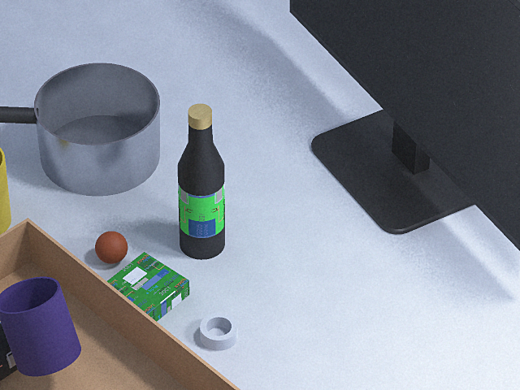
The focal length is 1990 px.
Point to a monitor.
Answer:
(427, 107)

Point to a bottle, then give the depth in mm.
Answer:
(201, 189), 2518 mm

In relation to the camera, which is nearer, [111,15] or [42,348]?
[42,348]

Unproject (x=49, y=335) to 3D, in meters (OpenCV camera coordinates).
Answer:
(-0.247, 0.166, 2.347)

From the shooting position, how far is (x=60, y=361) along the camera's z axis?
7.757 feet

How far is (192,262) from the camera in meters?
2.601

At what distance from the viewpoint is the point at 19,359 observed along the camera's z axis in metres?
2.369

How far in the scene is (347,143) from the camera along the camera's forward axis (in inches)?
108.55

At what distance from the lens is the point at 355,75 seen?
2740 millimetres

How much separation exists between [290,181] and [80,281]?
0.357 m

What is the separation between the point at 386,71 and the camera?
2.652 metres

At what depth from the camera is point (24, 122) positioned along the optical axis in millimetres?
2674

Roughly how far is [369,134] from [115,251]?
423 millimetres

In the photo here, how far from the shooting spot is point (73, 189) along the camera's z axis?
269.1 centimetres

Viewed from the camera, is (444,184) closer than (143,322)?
No

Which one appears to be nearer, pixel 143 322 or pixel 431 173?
pixel 143 322

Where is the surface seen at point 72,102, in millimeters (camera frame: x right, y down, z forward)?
(-261, -128, 2776)

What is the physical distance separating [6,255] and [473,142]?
613 millimetres

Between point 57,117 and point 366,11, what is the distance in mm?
461
